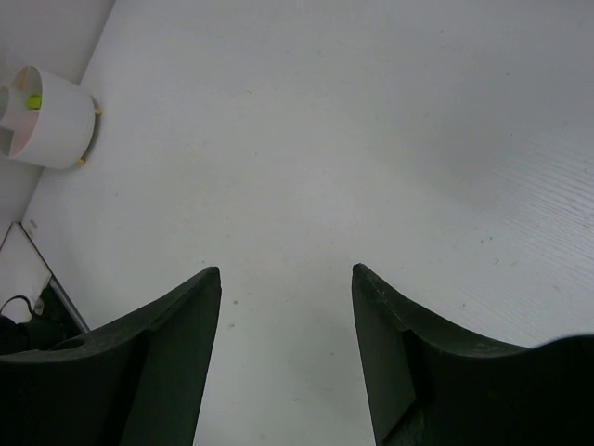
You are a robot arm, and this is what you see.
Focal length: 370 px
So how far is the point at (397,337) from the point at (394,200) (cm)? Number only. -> 27.1
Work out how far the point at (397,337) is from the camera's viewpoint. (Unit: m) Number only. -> 0.081
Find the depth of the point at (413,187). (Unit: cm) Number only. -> 33.1
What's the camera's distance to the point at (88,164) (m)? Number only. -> 0.612
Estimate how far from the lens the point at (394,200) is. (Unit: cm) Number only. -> 33.9
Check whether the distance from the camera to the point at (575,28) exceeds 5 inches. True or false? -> true
